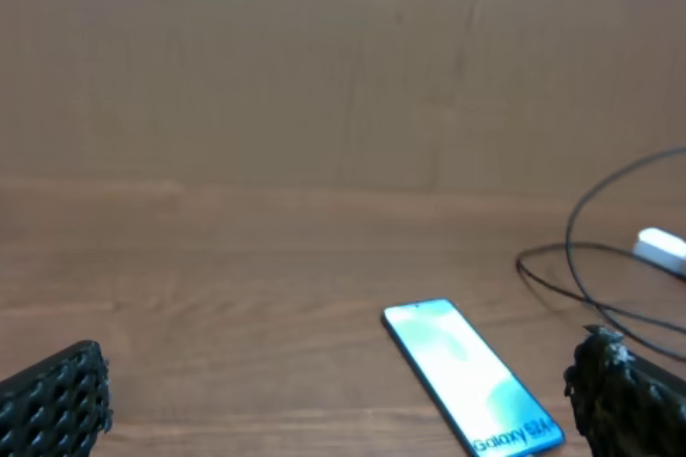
the phone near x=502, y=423 horizontal side vs hand:
right
the phone along-axis offset from the gripper tips:
153 millimetres
